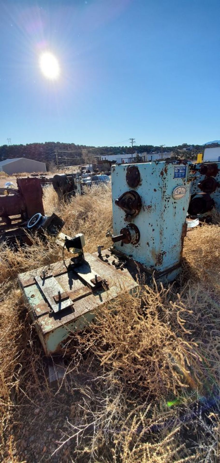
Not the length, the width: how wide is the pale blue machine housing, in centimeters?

71

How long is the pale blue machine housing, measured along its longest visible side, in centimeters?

111

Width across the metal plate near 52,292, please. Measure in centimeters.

17

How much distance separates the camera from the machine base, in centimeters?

205

